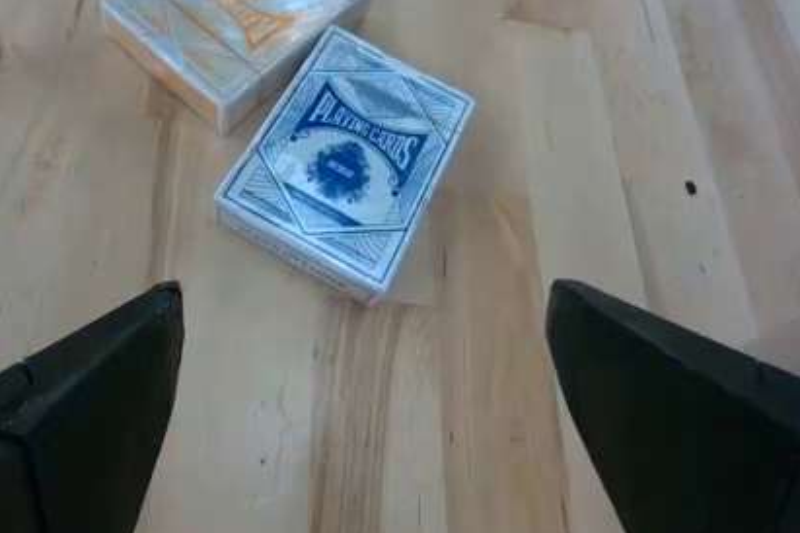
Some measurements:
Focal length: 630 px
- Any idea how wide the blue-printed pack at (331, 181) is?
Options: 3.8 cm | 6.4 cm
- 6.4 cm
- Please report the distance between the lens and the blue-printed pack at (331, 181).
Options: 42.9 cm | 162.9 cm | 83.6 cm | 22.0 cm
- 22.0 cm
